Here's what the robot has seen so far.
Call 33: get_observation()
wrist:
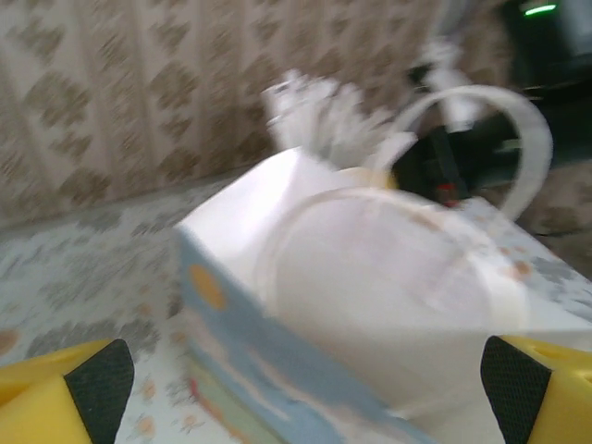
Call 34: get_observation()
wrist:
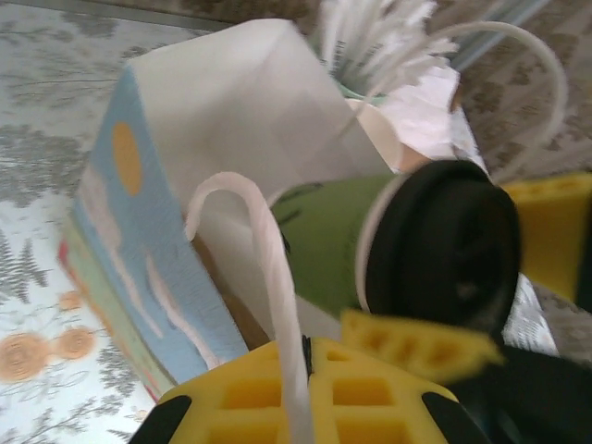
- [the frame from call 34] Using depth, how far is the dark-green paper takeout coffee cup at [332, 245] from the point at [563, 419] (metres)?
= 0.091
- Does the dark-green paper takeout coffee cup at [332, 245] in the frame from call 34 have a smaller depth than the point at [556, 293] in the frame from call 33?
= yes
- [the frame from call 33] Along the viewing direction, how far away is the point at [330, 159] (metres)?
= 0.430
